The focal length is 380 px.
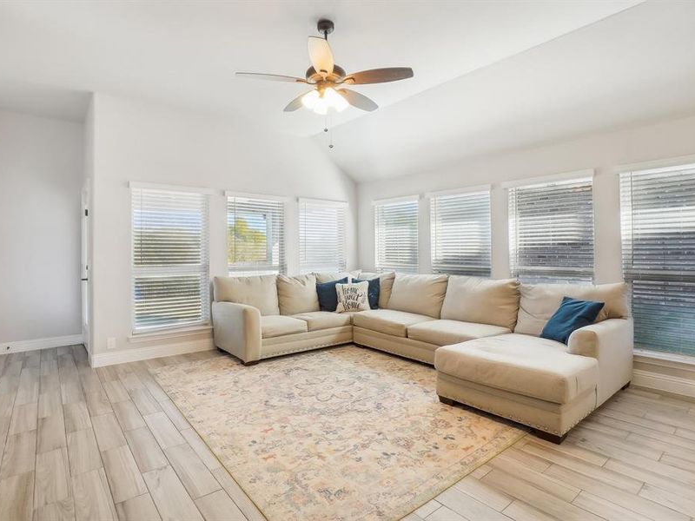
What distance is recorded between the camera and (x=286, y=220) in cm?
561

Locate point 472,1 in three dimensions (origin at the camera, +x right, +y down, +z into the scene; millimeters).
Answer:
(846, -1757, 2575)

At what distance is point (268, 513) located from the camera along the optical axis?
1788 mm

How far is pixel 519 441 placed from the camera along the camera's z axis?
2.43 meters

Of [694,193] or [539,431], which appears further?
[694,193]

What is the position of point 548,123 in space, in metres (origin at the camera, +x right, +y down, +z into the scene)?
(2.09, -1.42, 3.94)

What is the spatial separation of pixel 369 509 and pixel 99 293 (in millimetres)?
3738

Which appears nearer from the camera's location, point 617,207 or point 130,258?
point 617,207

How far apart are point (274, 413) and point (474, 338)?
191cm

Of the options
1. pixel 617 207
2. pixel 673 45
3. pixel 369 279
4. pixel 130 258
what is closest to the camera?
pixel 673 45

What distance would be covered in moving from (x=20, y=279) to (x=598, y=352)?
6.25 metres

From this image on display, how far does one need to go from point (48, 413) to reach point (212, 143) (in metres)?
3.38

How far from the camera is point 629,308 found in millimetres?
3531

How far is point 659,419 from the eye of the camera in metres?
2.74

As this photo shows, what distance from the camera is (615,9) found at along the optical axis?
2.62 metres

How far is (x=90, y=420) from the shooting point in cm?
279

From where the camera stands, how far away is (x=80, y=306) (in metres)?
5.20

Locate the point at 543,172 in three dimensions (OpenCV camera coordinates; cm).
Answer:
(218, -98, 422)

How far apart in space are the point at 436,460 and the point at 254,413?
1.40 metres

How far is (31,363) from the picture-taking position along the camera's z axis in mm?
4244

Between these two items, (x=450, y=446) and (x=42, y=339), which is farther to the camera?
(x=42, y=339)

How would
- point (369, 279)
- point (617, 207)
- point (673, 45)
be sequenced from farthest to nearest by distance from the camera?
point (369, 279)
point (617, 207)
point (673, 45)

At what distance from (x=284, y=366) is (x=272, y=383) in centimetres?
51
